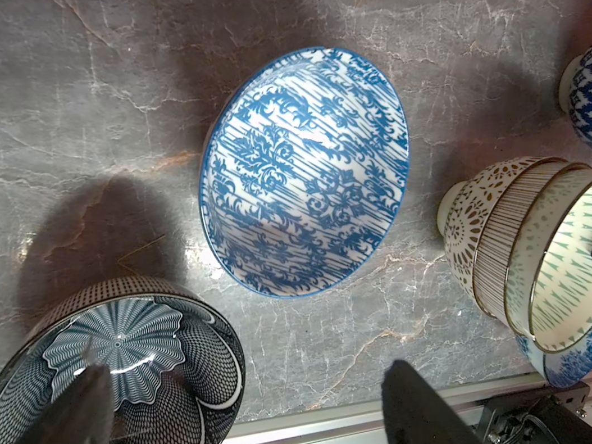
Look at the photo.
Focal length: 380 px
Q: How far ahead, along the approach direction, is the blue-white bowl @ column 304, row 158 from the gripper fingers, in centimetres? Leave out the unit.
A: 14.8
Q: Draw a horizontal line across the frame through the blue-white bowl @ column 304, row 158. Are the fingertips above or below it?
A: below
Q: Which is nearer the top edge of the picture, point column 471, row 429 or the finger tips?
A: the finger tips
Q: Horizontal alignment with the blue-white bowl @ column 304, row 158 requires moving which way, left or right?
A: right
